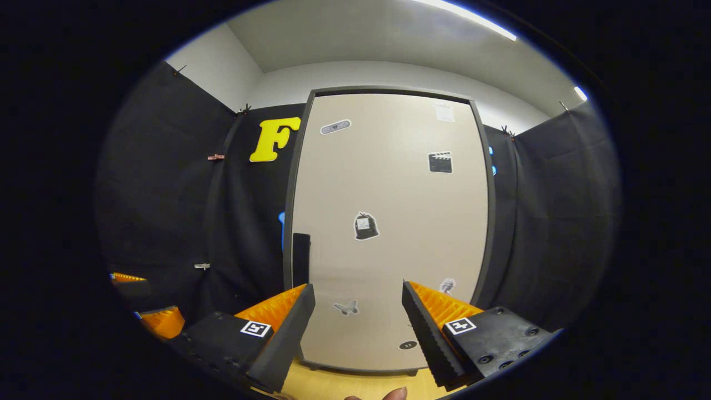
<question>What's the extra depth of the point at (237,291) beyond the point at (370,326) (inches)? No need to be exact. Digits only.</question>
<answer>17</answer>
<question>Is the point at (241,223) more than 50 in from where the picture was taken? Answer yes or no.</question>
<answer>No.</answer>
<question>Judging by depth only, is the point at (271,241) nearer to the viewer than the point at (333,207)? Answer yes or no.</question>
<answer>No.</answer>
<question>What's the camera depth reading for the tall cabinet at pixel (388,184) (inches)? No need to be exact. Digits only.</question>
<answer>10</answer>
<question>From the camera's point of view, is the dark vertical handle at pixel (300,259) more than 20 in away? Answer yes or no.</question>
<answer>No.</answer>
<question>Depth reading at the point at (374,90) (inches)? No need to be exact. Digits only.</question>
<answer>11</answer>
